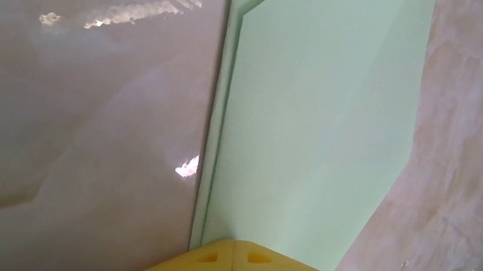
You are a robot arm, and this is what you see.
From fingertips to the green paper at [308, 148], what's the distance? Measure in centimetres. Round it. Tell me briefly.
About 4 cm straight-line.
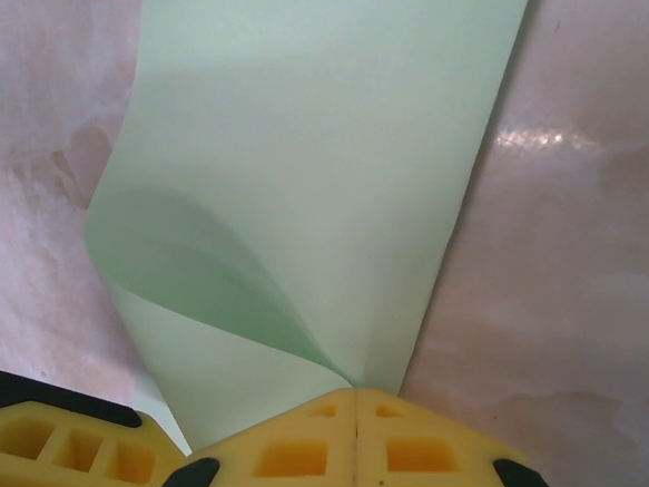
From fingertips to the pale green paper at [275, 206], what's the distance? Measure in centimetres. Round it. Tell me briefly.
About 5 cm straight-line.
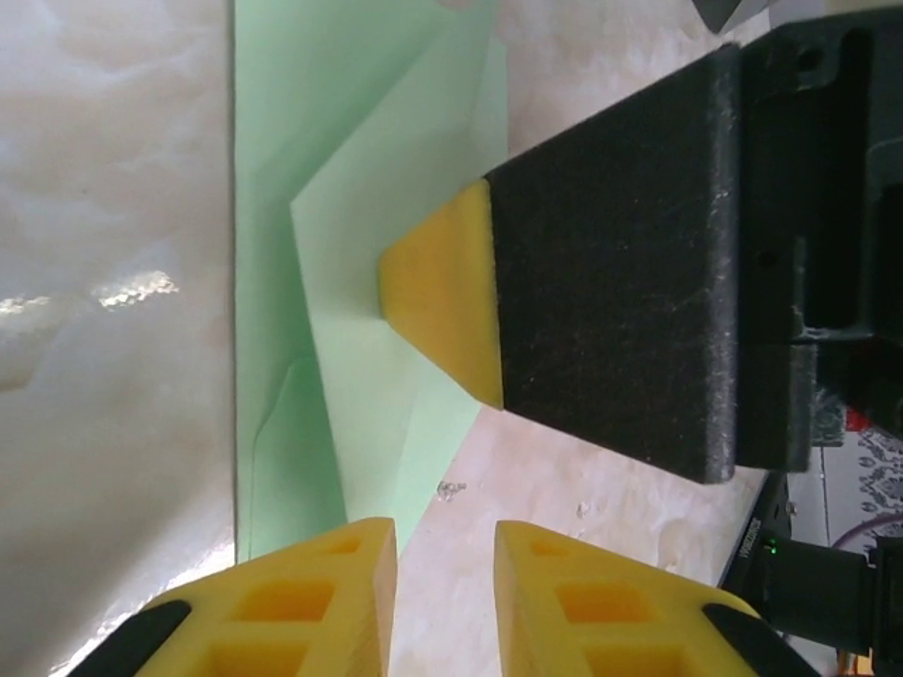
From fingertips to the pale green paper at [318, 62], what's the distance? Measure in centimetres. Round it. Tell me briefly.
About 11 cm straight-line.
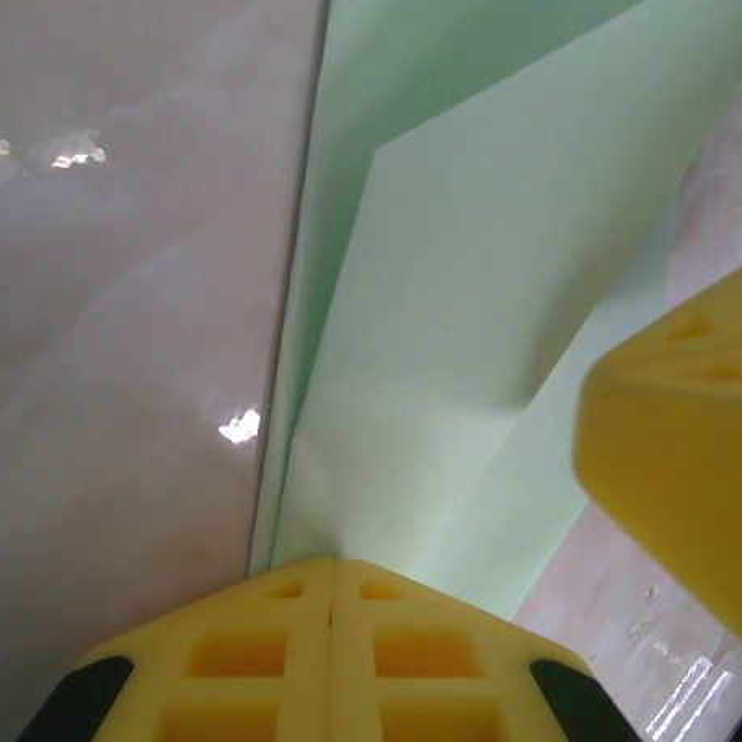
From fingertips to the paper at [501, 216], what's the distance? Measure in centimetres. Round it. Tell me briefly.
About 6 cm straight-line.
